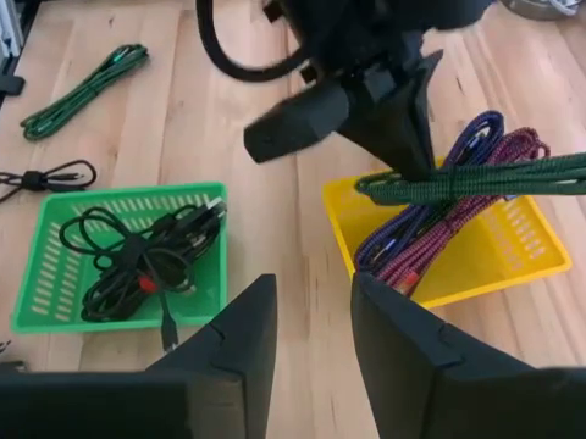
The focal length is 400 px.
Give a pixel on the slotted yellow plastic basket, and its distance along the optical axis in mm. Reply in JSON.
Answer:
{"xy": [502, 249], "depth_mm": 335}

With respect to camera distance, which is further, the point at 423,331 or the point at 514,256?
the point at 514,256

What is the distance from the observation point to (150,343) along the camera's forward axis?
31.4 centimetres

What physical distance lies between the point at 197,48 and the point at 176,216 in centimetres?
25.6

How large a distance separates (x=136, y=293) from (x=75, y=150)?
198 mm

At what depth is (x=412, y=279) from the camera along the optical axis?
0.956 ft

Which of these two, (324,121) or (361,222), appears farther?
(361,222)

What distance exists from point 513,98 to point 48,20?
0.582 meters

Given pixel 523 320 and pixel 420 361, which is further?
pixel 523 320

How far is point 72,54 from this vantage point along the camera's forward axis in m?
0.478

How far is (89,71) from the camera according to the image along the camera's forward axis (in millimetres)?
463

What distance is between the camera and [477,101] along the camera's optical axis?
424mm

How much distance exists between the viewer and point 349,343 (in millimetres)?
312

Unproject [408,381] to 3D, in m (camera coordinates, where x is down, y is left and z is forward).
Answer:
(0.029, -0.021, 0.071)

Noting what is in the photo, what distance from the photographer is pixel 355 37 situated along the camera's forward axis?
201mm

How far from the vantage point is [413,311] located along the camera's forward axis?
0.081 meters

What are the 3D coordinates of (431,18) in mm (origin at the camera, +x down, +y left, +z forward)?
(-95, -65, 188)

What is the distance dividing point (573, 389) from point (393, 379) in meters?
0.042
